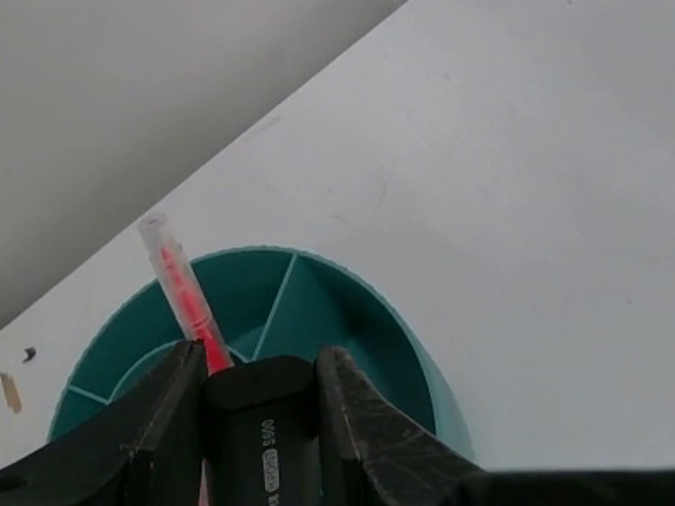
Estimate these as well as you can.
* **the surface at column 90, row 391 camera depth:** 0.255 meters
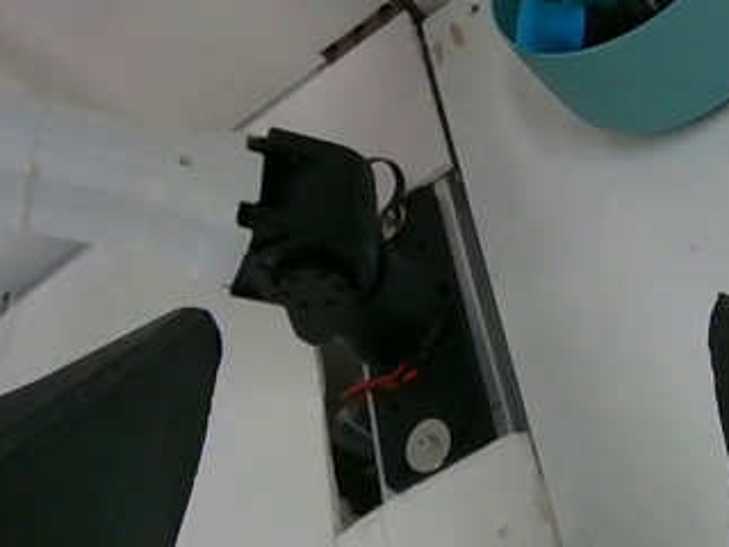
* **the surface at column 292, row 208 camera depth:** 0.442 meters
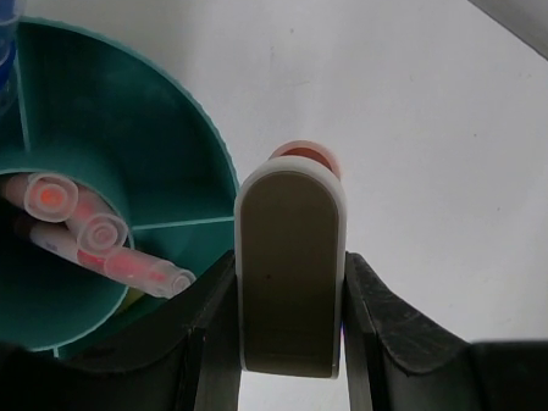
* **the surface at column 338, row 225 camera depth:** 0.115 meters
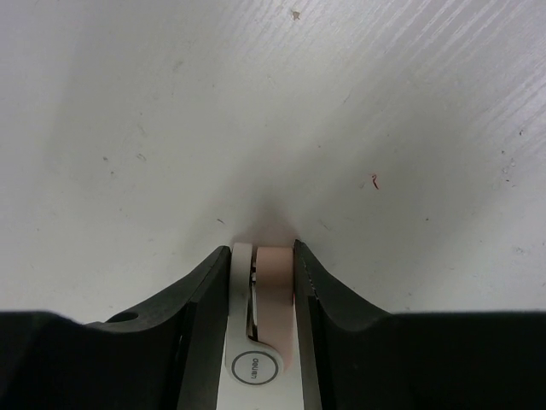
* **the surface at column 367, row 105 camera depth:** 0.120 meters
